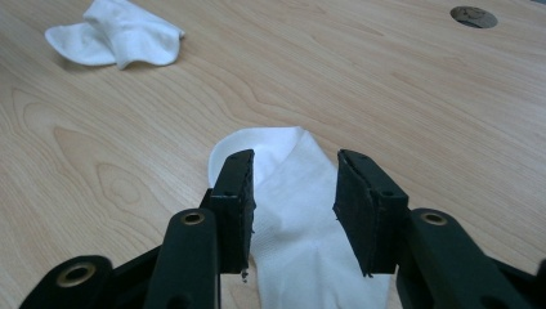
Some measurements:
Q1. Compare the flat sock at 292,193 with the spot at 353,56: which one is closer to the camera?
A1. The flat sock at 292,193.

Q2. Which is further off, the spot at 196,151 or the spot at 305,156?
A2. The spot at 196,151.

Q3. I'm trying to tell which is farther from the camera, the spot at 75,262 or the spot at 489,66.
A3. The spot at 489,66.

